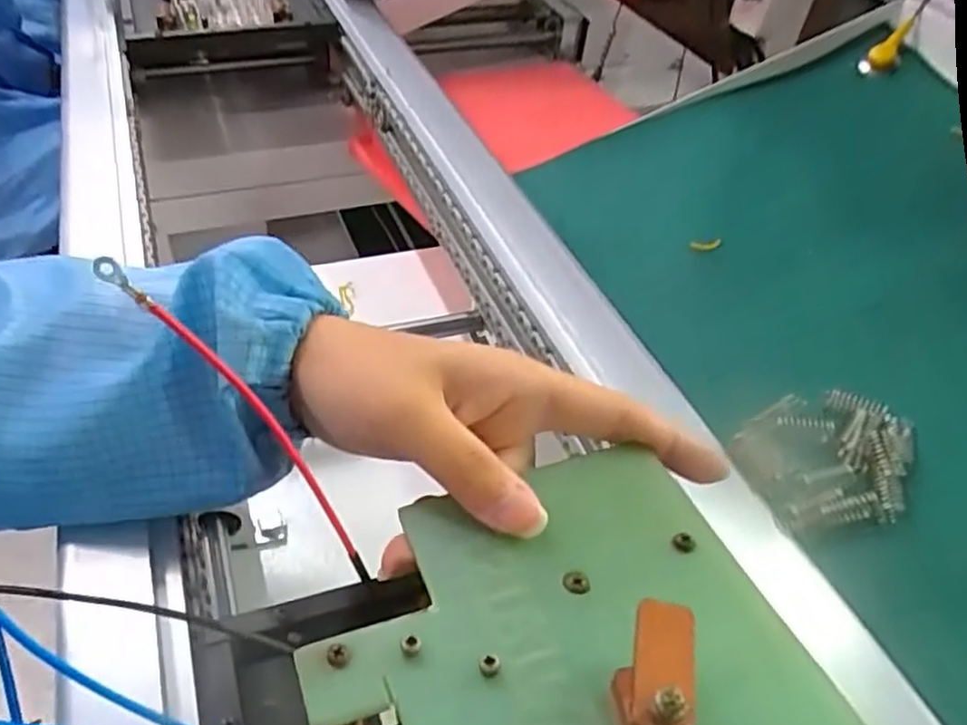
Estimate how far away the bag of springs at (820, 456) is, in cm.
31.8
